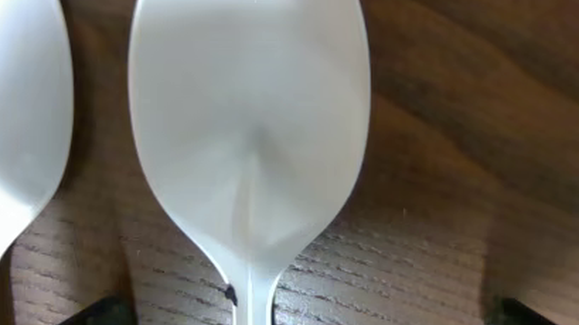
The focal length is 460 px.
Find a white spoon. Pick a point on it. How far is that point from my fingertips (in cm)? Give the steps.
Where the fingertips would meet: at (298, 322), depth ~ 9.5 cm
White spoon: at (251, 54), depth ~ 7.0 cm
Ahead = object depth - fingertip depth = 7.0 - 9.5 = -2.5 cm
Right of the fingertips ~ -0.7 cm
Down from the fingertips ~ -5.0 cm
Total distance = sqrt(ahead**2 + right**2 + down**2) = sqrt((-2.5)**2 + (-0.7)**2 + (-5.0)**2) = 5.6 cm
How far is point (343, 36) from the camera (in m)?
0.071
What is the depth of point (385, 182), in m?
0.090
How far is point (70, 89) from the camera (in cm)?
7.9
